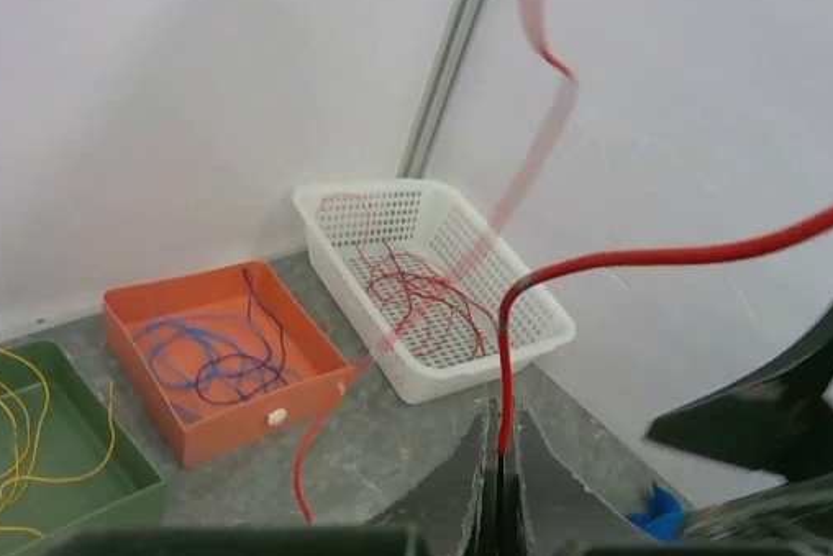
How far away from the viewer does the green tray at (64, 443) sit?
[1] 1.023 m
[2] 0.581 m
2
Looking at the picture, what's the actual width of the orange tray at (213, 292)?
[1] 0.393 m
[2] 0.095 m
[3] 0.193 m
3
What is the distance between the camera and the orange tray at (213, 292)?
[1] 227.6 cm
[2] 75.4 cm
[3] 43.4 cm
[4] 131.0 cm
2
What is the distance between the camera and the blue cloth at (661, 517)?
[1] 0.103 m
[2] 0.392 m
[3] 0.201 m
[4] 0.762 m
4
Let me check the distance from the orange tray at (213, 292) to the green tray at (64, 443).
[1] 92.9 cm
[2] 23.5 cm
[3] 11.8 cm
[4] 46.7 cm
2
